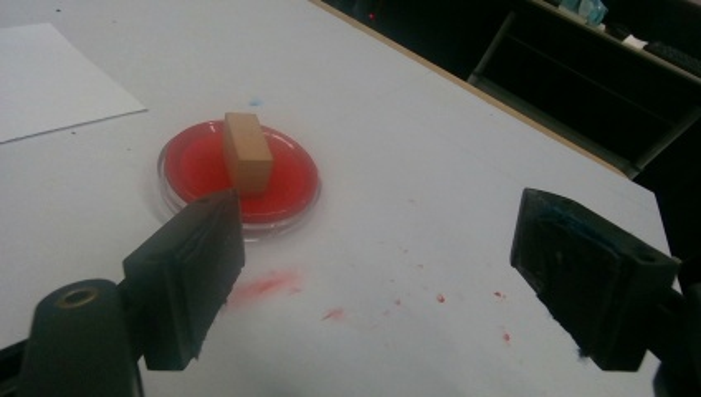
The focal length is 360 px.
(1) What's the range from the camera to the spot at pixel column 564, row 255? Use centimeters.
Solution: 7.7 centimeters.
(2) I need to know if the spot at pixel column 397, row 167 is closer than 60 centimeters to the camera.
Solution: Yes
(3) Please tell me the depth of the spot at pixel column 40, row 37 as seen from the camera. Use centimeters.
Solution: That's 22.8 centimeters.
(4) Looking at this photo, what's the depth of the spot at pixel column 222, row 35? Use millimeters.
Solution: Looks like 318 millimeters.
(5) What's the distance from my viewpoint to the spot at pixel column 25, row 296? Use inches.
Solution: Its depth is about 4.7 inches.
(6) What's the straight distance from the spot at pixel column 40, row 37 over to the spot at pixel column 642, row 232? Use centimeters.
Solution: approx 48.8 centimeters
